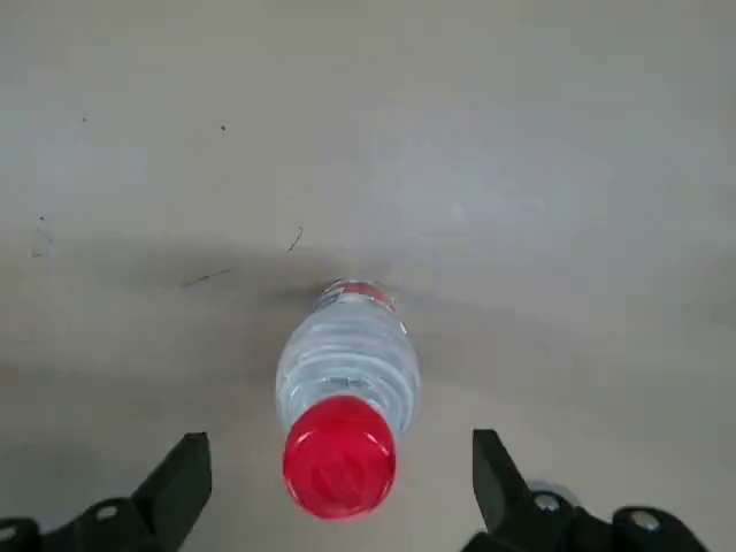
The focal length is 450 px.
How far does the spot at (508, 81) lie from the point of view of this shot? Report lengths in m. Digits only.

0.313

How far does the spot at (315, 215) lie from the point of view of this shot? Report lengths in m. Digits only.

0.326

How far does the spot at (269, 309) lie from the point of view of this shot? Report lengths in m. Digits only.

0.334

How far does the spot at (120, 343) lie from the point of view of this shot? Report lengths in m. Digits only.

0.338

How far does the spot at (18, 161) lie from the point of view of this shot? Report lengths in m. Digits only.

0.324

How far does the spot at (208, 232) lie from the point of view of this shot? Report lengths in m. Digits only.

0.328

